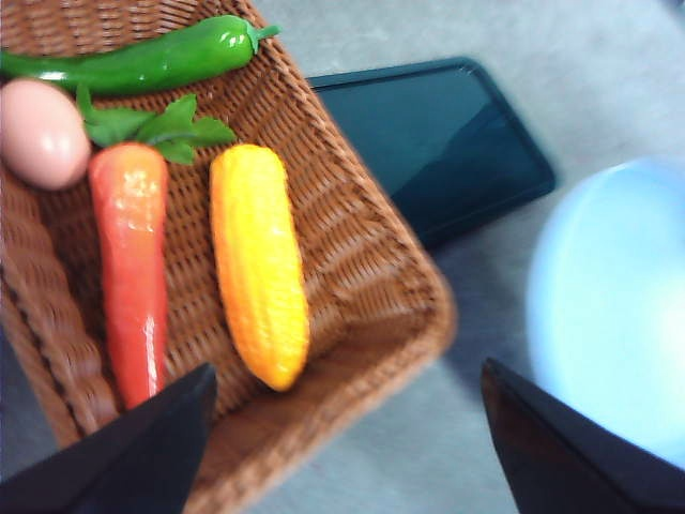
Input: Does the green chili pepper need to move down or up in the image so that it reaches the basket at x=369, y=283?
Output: down
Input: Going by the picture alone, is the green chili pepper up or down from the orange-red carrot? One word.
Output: up
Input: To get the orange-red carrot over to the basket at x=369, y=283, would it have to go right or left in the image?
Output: right
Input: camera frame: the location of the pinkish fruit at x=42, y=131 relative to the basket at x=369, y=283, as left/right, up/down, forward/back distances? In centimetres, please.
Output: 16.7 to the left, 7.9 up, 5.4 back
